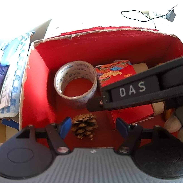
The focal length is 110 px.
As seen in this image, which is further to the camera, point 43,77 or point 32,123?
point 43,77

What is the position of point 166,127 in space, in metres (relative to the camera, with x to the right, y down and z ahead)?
(0.077, 0.036, 0.082)

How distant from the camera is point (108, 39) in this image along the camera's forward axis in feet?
0.529

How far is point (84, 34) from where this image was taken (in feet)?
0.474

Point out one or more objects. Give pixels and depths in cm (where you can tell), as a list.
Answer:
- red box [76, 46]: 16.8 cm
- bright tabletop [90, 12]: 41.4 cm
- grey plug adapter [171, 15]
- pine cone [84, 126]: 15.9 cm
- blue-checked cloth [18, 70]: 30.3 cm

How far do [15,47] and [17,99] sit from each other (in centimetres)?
25.2

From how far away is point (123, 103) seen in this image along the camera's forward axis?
6.7 cm

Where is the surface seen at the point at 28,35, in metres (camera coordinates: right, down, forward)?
(-0.303, -0.268, 0.381)

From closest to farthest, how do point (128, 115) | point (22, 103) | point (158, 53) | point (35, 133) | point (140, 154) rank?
point (140, 154) → point (35, 133) → point (22, 103) → point (128, 115) → point (158, 53)

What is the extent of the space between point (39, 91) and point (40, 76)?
2.9cm

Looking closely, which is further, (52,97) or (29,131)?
(52,97)

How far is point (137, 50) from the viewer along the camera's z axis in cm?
19.4

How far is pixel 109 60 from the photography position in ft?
0.711

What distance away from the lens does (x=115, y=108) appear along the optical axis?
0.254 feet

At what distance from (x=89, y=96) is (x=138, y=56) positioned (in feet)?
0.473

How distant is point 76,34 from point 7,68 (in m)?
0.348

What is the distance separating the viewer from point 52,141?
67 millimetres

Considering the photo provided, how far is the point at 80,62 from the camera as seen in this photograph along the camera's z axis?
20.0 centimetres
